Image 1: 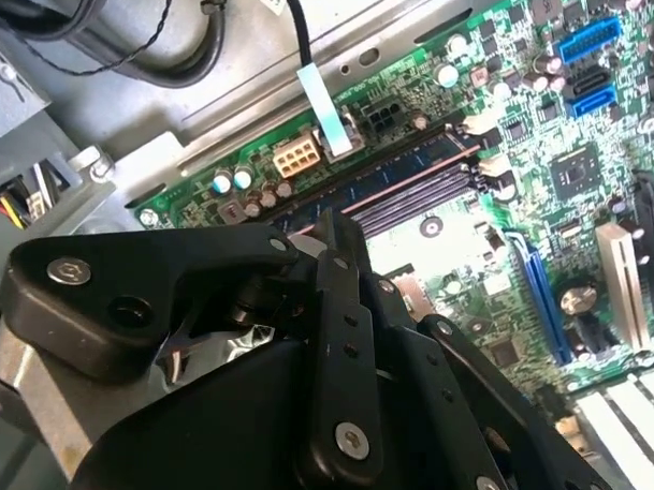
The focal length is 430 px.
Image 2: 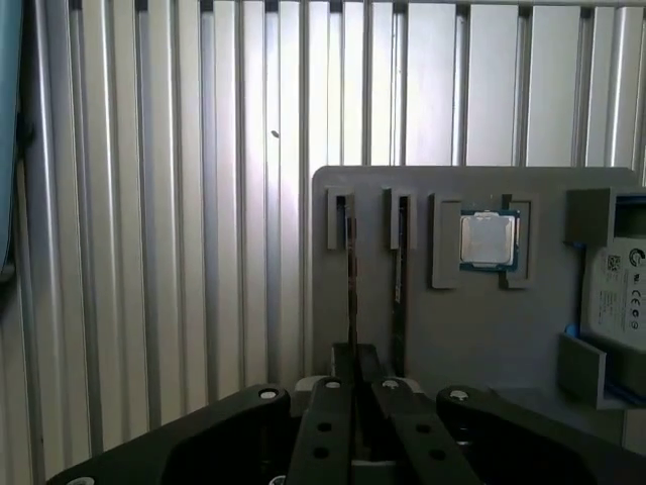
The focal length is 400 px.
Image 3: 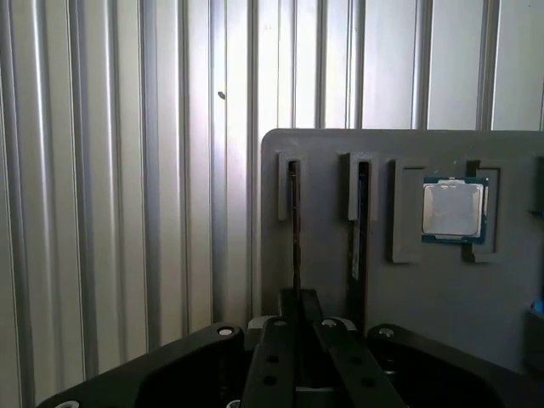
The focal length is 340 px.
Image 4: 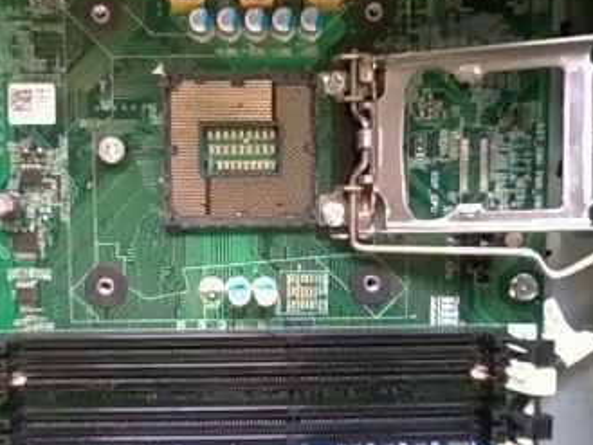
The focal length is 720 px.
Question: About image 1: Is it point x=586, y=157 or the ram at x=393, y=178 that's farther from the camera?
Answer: Point x=586, y=157.

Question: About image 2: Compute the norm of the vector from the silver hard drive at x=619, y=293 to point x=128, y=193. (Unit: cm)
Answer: 29.5 cm.

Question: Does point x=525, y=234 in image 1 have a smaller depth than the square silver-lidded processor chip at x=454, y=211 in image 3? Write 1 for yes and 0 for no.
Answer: 0

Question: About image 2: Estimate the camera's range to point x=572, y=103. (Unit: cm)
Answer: 25.1 cm.

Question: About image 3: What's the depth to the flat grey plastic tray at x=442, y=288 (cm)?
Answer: 20.0 cm.

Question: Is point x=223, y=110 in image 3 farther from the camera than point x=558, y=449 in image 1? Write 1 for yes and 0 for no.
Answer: 1

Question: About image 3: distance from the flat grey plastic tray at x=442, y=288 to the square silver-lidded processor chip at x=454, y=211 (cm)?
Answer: 4.8 cm.

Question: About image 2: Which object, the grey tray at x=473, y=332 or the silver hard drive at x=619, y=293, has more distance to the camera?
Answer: The grey tray.

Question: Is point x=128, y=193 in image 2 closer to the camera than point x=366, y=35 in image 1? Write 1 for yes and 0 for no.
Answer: 0

